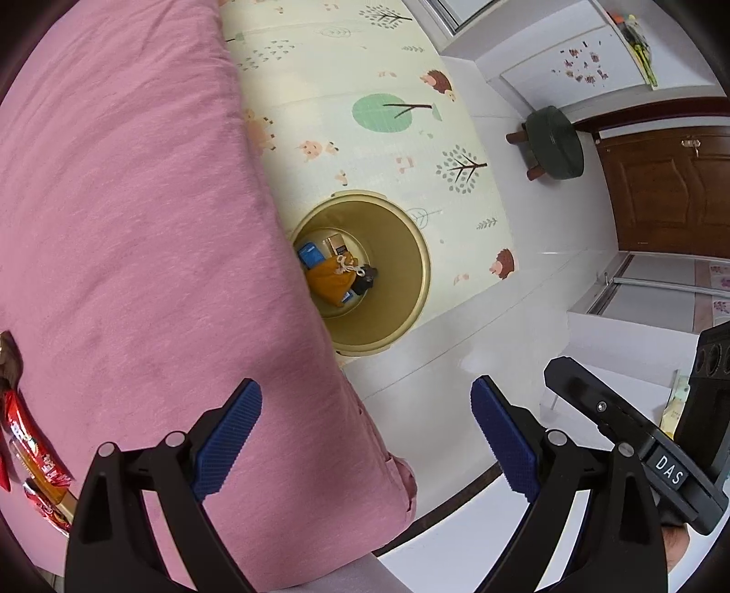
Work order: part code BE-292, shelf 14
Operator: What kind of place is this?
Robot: An indoor room in a home
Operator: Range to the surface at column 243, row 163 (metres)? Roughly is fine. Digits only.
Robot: 0.18
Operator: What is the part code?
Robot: The part code is BE-292.
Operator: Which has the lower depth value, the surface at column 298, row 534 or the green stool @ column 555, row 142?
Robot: surface at column 298, row 534
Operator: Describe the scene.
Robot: A gripper with two blue-padded fingers is held over a room with a large pink fabric surface, a pale mat printed with animals and trees, and a white floor. A round tan bin holding a few small items stands at the edge of the mat. A small dark stool and a brown wooden door are at the upper right, and some shiny red packages lie at the lower left.
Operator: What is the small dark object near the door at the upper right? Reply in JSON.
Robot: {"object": "stool"}
